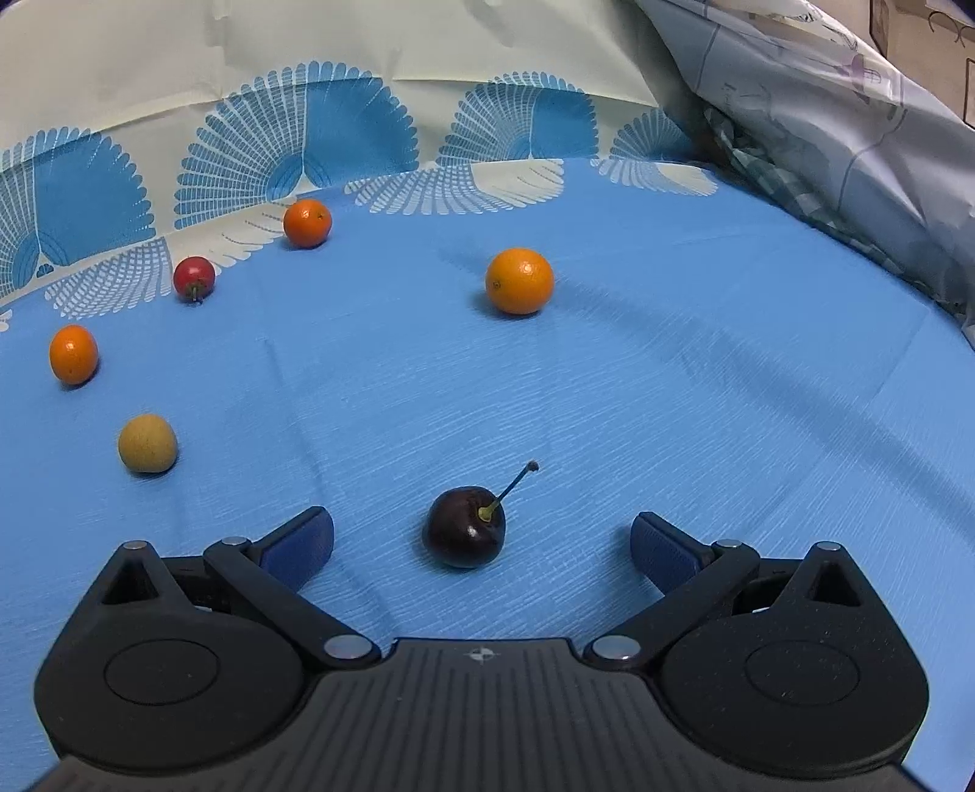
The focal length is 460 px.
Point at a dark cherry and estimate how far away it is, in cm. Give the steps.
Position in the image: (465, 521)
Edges: (444, 492), (505, 520)
Size in pixels = sqrt((505 - 444)^2 + (520 - 492)^2) = 67 px
Physical size ≈ 2.0 cm
Depth = focal length * physical size / size in pixels = 460 * 2.0 / 67 = 13.7 cm
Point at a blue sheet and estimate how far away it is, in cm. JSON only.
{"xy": [719, 370], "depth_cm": 21.6}
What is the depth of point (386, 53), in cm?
37.7
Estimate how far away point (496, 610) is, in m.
0.12
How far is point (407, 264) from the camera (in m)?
0.29
